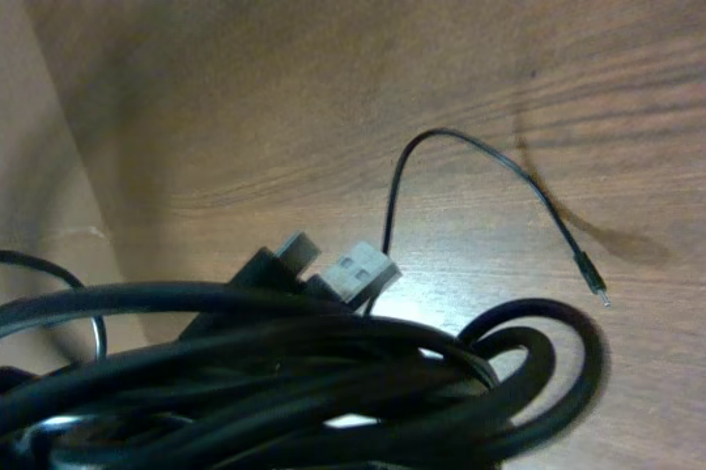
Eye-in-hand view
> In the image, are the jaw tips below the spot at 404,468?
No.
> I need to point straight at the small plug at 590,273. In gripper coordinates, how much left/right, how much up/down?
The in-plane displacement from the gripper axis to the small plug at 590,273 amounts to 0.132 meters right and 0.038 meters down.
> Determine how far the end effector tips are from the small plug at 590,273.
Measured at the fingertips, my distance to the small plug at 590,273 is 0.182 meters.
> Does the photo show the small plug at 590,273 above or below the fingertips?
In the photo, the small plug at 590,273 is above the fingertips.
